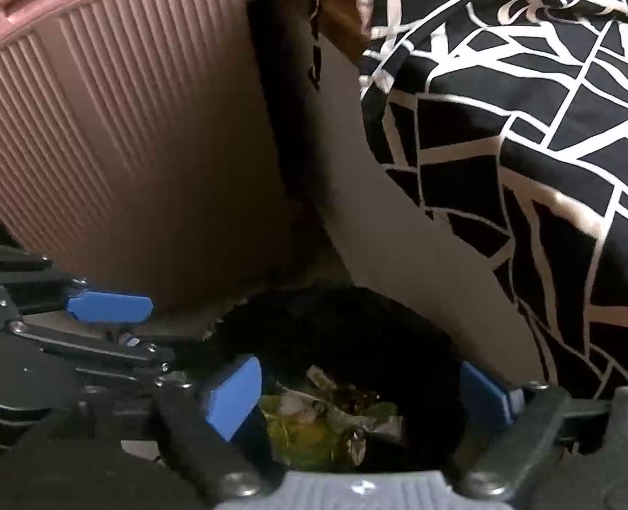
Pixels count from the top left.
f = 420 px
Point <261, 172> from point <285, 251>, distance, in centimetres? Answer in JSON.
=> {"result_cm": 22}
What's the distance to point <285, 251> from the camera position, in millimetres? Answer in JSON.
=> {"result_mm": 851}
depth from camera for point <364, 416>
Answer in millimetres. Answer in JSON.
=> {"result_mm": 497}
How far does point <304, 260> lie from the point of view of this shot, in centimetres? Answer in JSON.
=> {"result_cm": 91}
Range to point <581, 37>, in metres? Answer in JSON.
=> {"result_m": 0.25}
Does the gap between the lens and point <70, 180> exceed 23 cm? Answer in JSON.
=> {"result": true}
